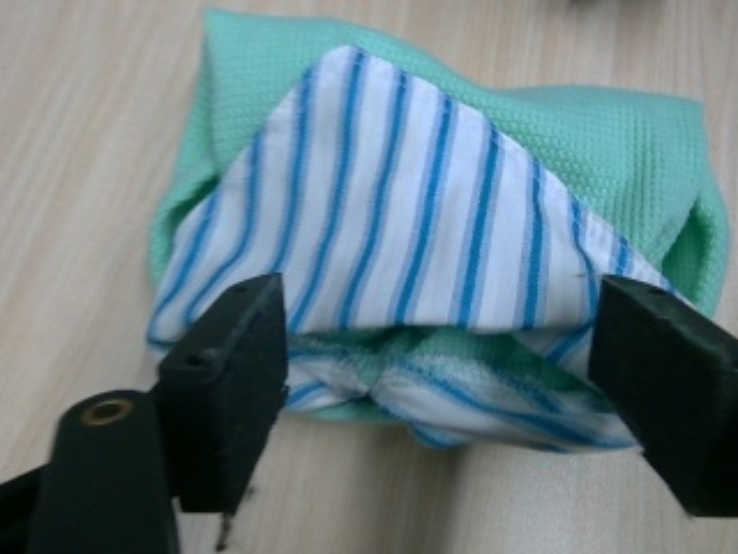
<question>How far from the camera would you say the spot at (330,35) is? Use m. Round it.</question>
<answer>The spot at (330,35) sits about 0.15m away.</answer>
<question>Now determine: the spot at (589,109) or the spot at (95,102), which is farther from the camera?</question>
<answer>The spot at (95,102) lies farther out.</answer>
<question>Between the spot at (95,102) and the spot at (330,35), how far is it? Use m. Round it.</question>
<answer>It's about 0.09m.</answer>
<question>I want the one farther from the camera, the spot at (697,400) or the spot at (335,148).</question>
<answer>The spot at (335,148) is further.</answer>
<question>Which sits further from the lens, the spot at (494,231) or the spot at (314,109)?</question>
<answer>The spot at (314,109) lies farther out.</answer>
